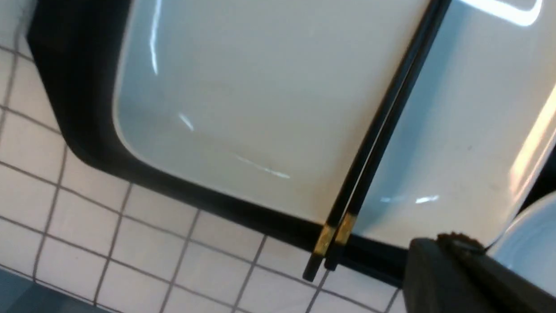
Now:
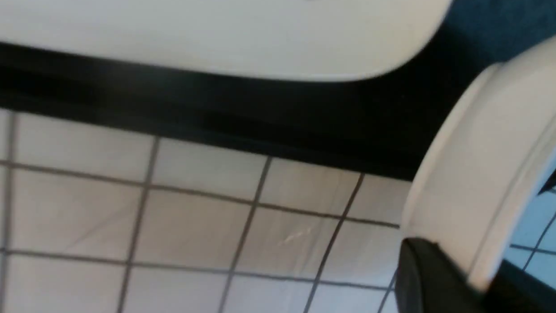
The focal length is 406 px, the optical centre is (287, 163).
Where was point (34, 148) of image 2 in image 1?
[267, 259]
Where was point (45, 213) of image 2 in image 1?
[262, 293]
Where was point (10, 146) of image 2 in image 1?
[255, 256]
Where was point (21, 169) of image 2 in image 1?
[257, 268]
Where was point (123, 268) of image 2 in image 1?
out of view
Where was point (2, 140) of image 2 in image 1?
[253, 253]
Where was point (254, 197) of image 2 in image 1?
out of view
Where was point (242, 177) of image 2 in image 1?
[380, 298]
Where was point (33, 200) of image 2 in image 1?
[258, 285]
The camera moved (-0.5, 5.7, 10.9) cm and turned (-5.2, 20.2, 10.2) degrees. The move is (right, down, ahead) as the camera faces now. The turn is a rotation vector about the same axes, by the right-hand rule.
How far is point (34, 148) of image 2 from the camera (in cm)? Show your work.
In image 1: (267, 259)
Lens distortion: small
With the camera's turn undone = (267, 259) rotated by (5.2, -20.2, -10.2) degrees = (133, 242)
Parallax in x = 133 − 34 = 99 px
Pixels from centre = 133 − 287 = -154 px
Depth = (focal length × move right − pixels from centre × move ahead) ÷ parallax = (406 × (-0.5) − (-154) × 10.9) ÷ 99 = (-203 − (-1678.6)) ÷ 99 = 1475.6 ÷ 99 = 14.9 cm
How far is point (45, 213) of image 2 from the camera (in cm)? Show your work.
In image 1: (262, 293)
Lens distortion: small
With the camera's turn undone = (262, 293) rotated by (5.2, -20.2, -10.2) degrees = (135, 277)
Parallax in x = 135 − 45 = 90 px
Pixels from centre = 135 − 287 = -152 px
Depth = (focal length × move right − pixels from centre × move ahead) ÷ parallax = (406 × (-0.5) − (-152) × 10.9) ÷ 90 = (-203 − (-1656.8)) ÷ 90 = 1453.8 ÷ 90 = 16.2 cm
